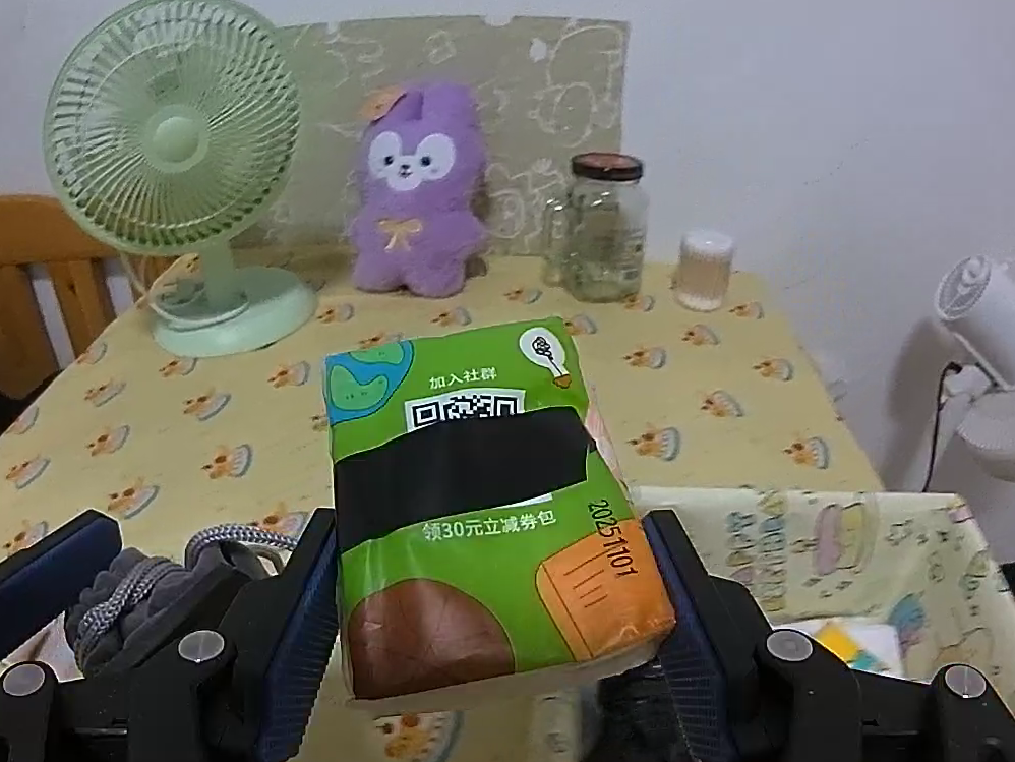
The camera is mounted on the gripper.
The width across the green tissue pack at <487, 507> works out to 5 centimetres.
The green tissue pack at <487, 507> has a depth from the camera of 10 centimetres.
